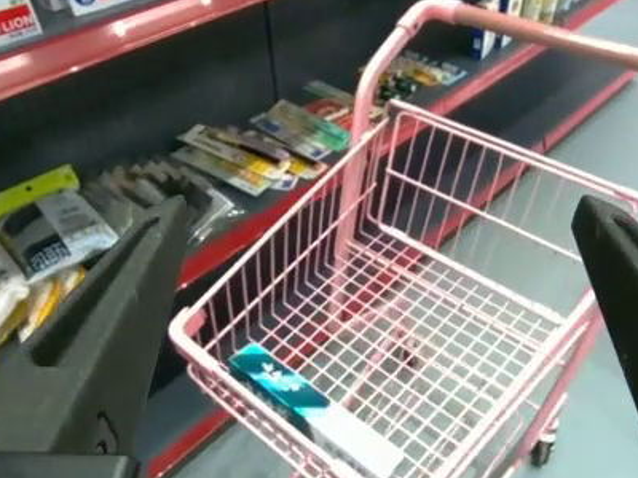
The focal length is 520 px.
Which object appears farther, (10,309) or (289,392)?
(10,309)

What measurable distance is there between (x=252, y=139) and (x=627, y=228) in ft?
3.526

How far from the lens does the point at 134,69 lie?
3.400 ft

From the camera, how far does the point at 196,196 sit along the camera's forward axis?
984 millimetres

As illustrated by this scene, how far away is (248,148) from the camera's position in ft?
3.698

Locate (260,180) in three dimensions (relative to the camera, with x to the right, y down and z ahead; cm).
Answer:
(-12.2, -11.5, 105.9)

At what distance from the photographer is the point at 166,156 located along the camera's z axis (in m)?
1.123

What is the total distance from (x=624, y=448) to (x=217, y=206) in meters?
1.052

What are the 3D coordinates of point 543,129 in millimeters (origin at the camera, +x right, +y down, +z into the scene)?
(783, -382, 1817)

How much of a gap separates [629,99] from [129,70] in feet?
6.381

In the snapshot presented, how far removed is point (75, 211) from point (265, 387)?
0.512m

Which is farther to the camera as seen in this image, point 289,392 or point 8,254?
point 8,254

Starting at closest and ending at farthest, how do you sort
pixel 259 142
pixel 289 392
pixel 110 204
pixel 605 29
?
pixel 289 392, pixel 110 204, pixel 259 142, pixel 605 29

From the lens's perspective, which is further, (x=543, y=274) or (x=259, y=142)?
(x=543, y=274)

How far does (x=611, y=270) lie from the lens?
120 mm

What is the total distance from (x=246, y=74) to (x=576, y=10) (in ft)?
3.591

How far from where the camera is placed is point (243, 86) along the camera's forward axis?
122.0cm

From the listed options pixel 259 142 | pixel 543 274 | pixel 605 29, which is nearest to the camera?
pixel 259 142

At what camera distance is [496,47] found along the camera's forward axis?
4.660 ft

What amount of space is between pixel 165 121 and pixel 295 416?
30.52 inches

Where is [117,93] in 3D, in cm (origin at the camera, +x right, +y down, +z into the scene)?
(-40.0, -28.6, 103.4)

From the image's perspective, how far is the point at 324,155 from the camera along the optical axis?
3.689ft

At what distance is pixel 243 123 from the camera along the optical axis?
1.262m
